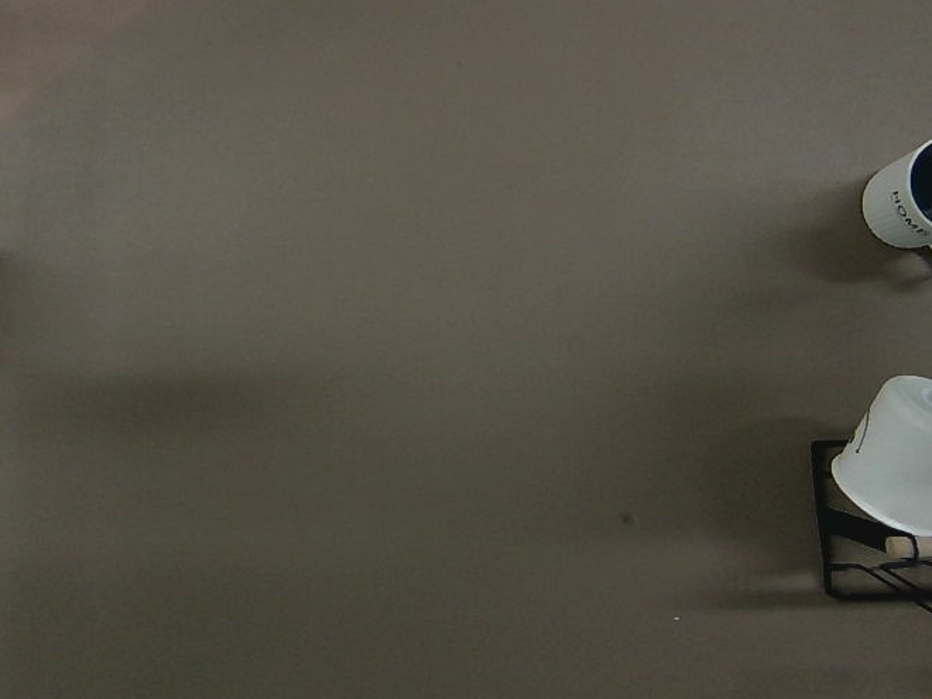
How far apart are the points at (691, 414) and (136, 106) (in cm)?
56.7
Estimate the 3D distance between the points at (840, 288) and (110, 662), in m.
0.708
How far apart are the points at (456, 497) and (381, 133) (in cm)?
33.0
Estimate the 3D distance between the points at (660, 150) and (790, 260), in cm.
15.0
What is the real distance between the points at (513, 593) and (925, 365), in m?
0.411
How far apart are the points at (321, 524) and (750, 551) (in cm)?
37.1
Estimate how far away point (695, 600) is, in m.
0.825
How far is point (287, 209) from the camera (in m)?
0.865
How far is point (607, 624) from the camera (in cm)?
82.0
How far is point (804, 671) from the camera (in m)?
0.819
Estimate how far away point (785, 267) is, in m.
0.854
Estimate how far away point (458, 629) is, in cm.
82.3
